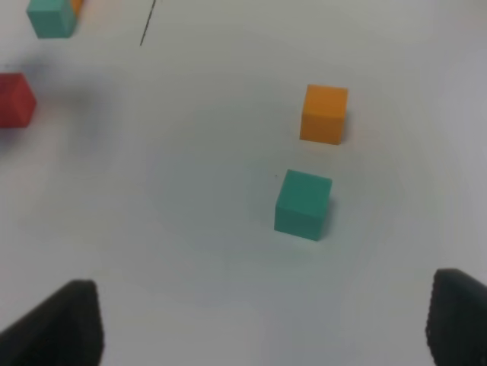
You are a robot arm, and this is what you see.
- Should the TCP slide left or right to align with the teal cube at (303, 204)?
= right
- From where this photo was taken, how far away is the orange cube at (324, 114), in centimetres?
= 43.7
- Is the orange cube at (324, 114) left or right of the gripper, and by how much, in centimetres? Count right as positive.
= 7.5
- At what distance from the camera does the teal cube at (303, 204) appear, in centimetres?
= 37.8
